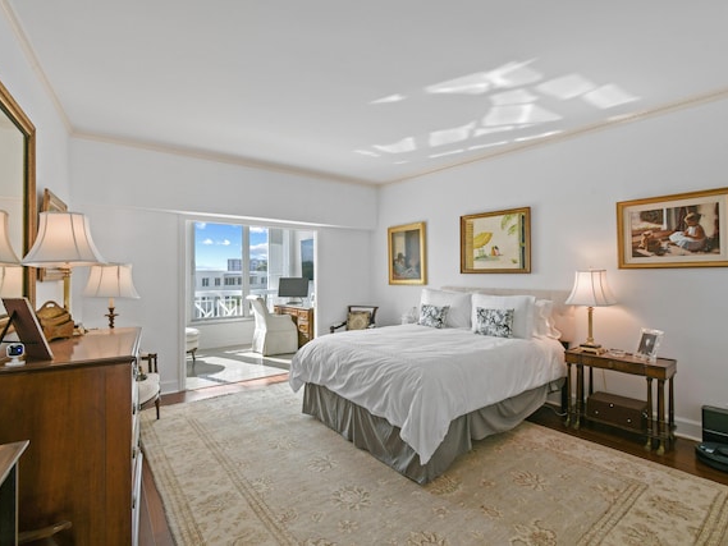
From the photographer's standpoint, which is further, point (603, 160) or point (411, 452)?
point (603, 160)

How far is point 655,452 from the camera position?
2.92 m

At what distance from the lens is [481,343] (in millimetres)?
3410

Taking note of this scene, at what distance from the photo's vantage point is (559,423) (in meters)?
3.51

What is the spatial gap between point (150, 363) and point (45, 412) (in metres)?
2.49

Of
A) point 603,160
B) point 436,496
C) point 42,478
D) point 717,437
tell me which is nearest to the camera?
point 42,478

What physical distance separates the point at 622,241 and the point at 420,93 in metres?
2.31

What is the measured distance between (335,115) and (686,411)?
3.92 metres

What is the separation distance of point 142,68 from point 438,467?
3367 millimetres

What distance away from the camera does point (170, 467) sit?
8.74ft

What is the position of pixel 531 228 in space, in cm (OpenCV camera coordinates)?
(187, -50, 420)

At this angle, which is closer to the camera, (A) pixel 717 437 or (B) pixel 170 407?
(A) pixel 717 437

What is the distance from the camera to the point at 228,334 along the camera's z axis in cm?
719

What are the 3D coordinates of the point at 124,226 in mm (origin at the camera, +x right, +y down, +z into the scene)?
(-2650, -509, 4141)

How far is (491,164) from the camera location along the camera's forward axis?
15.0 feet

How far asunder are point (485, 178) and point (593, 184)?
122 cm

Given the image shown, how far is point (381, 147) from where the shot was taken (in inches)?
167

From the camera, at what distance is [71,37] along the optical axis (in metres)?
2.22

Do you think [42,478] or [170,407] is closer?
[42,478]

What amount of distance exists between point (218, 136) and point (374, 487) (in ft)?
11.4

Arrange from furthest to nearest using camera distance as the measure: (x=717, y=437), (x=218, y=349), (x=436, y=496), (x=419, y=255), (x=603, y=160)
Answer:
(x=218, y=349), (x=419, y=255), (x=603, y=160), (x=717, y=437), (x=436, y=496)

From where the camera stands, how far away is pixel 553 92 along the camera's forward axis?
296 cm

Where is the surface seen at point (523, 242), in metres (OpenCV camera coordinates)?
(1.80, -0.34, 4.24)
